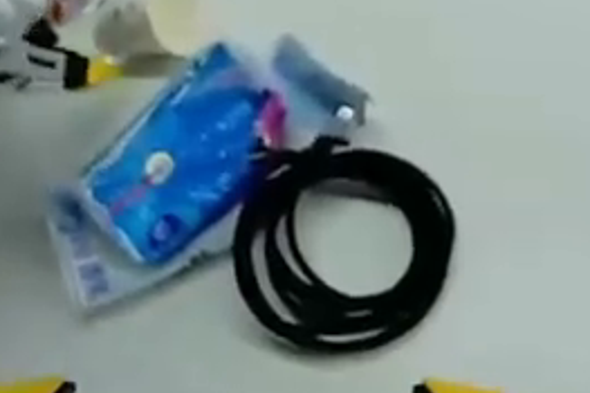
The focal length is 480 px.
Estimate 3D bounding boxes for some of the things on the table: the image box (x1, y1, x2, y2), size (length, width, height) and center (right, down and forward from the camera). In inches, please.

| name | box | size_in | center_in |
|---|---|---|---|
| black coiled cable | [233, 139, 455, 353] | [4.1, 4.1, 1.0] | [0.9, 0.9, 9.2] |

